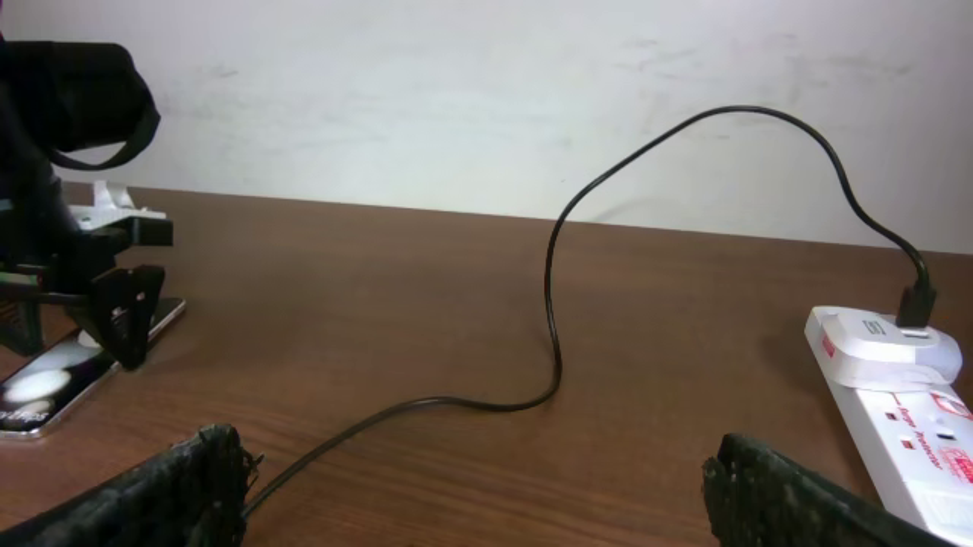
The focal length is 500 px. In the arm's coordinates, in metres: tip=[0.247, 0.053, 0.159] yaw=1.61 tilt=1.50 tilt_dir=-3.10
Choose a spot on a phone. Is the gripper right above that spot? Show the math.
Phone: at (46, 388)
Spot straight below the gripper: below the image
Error right in the image: about -0.327 m
Error up in the image: about 0.207 m
Image right, in the arm's axes = (cos(yaw), sin(yaw)) = (cos(1.61), sin(1.61)) = (-0.039, 0.999)
Image up, in the arm's axes = (-sin(yaw), cos(yaw)) = (-0.999, -0.039)
Move = error right * image right + error up * image up = -0.327 * (-0.039, 0.999) + 0.207 * (-0.999, -0.039) = (-0.194, -0.335) m
Goal = tip + move = (0.247, 0.053) + (-0.194, -0.335) = (0.053, -0.282) m
Distance to move = sqrt((-0.194)^2 + (-0.335)^2) = 0.387 m
Lined up (within 0.02 m)? 0.387 >= 0.02, so no
